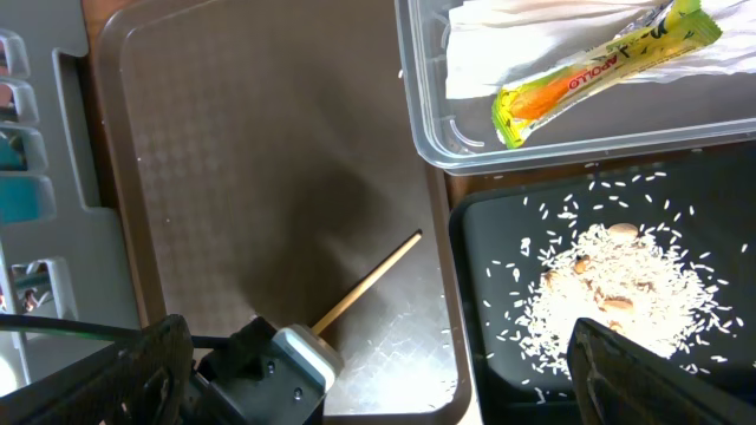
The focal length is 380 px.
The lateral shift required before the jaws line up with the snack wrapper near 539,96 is 4.3 inches to the right.
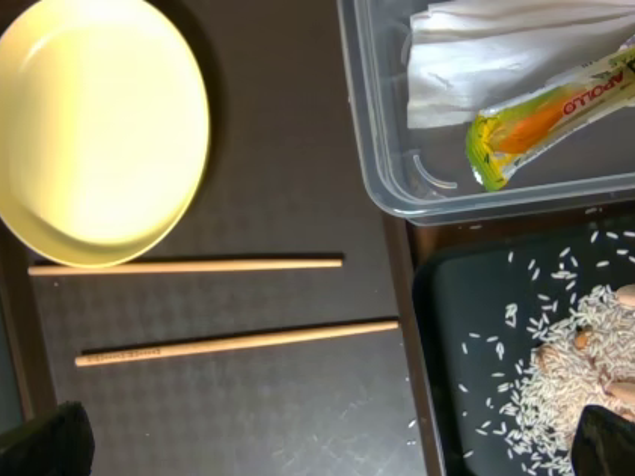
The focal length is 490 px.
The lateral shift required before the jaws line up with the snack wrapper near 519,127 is 4.0 inches to the right.
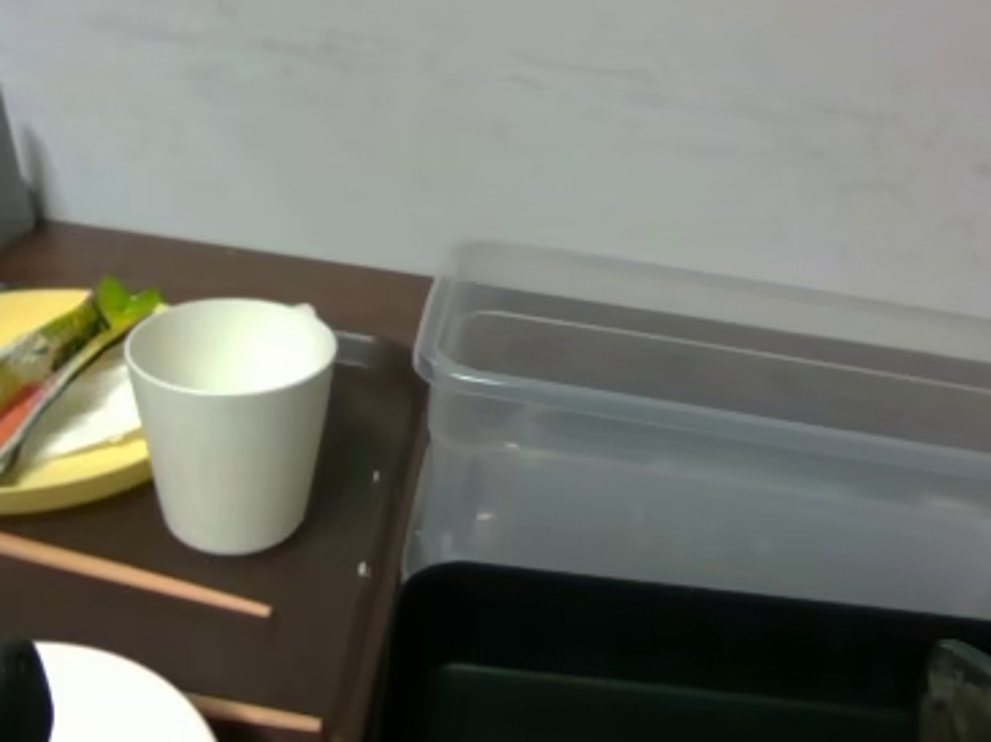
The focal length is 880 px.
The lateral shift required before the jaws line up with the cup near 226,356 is 4.0 inches to the left.
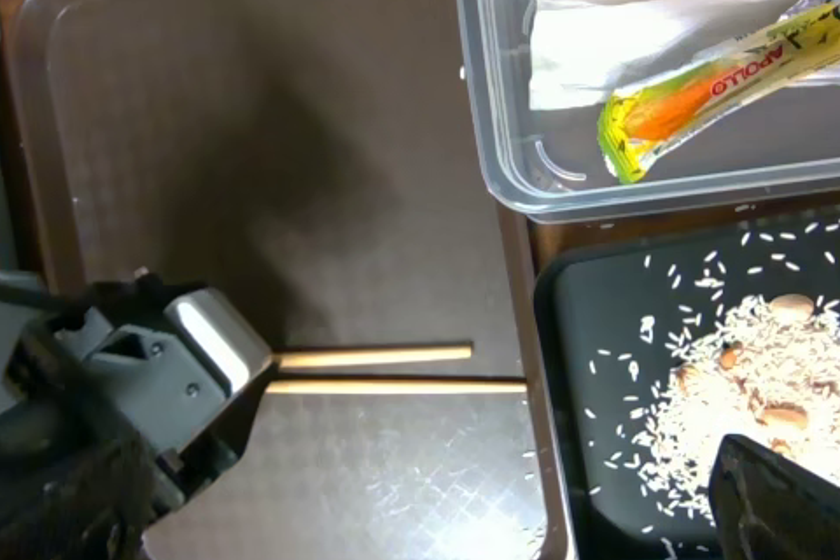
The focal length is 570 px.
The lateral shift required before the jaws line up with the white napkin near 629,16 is 3.6 inches to the right.
